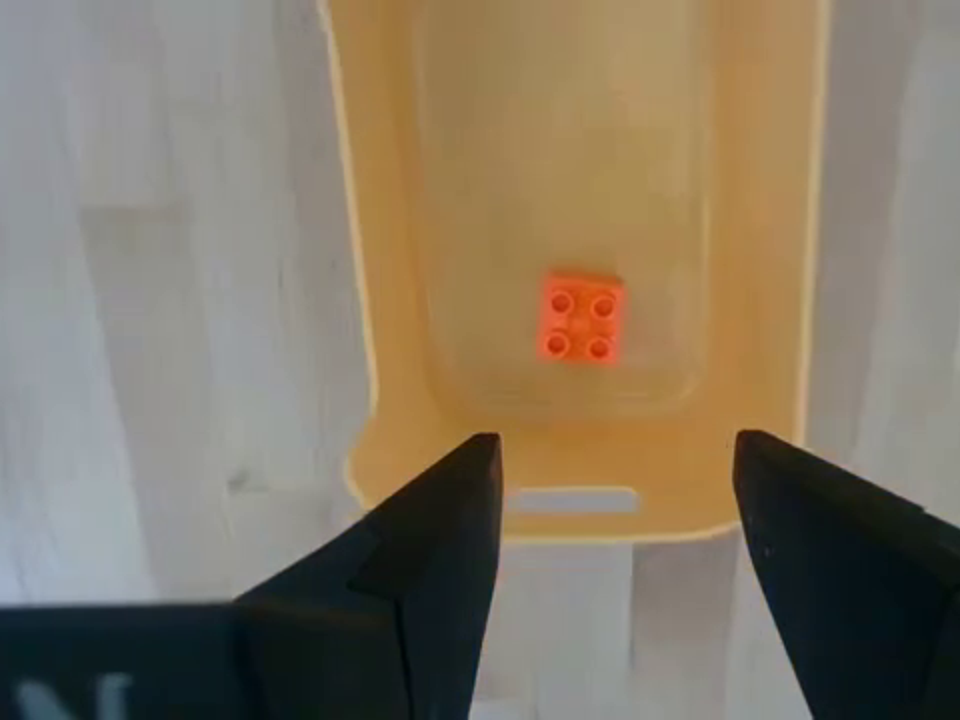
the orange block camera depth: 25.2 cm
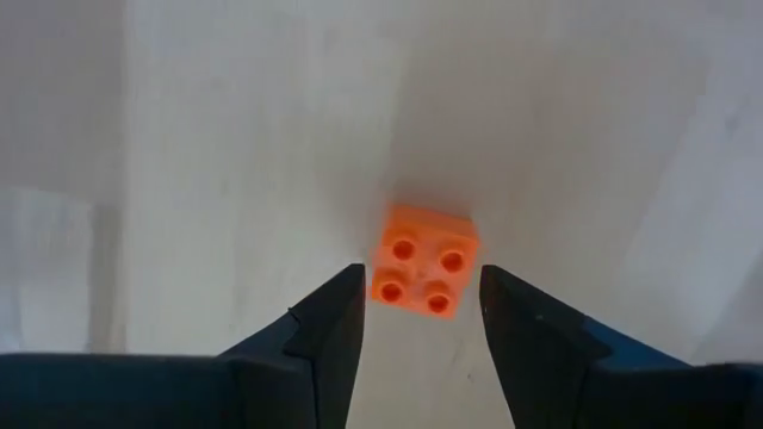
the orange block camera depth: 13.0 cm
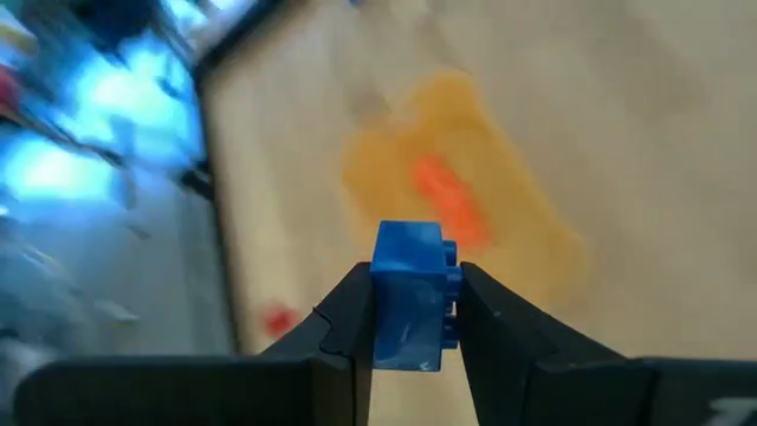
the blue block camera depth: 9.5 cm
